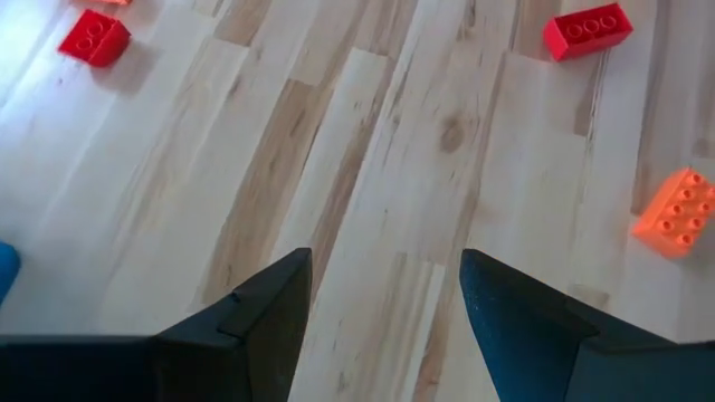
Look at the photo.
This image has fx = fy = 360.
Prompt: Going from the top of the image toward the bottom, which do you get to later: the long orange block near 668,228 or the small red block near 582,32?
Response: the long orange block

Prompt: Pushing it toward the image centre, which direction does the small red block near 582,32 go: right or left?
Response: left

